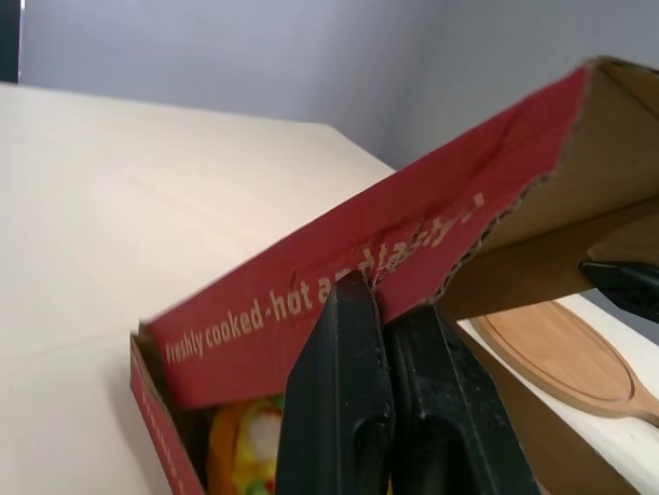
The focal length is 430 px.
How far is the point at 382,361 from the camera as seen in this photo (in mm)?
63

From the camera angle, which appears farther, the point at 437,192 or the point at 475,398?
the point at 437,192

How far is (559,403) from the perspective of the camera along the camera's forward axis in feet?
1.30

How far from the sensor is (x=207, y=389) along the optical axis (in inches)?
6.97

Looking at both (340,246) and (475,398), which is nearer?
(475,398)

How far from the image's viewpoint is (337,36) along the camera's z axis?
857 mm

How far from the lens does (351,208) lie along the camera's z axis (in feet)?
0.35

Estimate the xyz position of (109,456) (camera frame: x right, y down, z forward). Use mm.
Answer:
(-105, 100, 202)

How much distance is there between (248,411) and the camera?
8.13 inches

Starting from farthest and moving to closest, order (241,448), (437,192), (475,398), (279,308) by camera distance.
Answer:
(241,448), (279,308), (437,192), (475,398)

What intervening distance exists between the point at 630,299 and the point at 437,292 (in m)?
0.21

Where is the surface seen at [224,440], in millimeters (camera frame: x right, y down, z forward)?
(-50, 92, 202)

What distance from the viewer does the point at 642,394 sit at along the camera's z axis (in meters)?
0.45

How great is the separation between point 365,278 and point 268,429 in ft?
0.48

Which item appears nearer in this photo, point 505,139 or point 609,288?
point 505,139

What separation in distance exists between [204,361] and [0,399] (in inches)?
4.73

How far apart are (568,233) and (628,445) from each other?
0.975ft

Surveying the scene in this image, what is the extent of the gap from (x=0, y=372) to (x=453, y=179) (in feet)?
0.82

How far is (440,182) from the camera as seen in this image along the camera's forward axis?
0.296ft

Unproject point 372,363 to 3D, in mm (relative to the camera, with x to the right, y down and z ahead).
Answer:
(6, 17, 63)

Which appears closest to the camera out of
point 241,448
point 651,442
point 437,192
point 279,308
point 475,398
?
point 475,398

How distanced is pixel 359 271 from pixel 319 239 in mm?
28

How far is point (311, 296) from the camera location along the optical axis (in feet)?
0.39
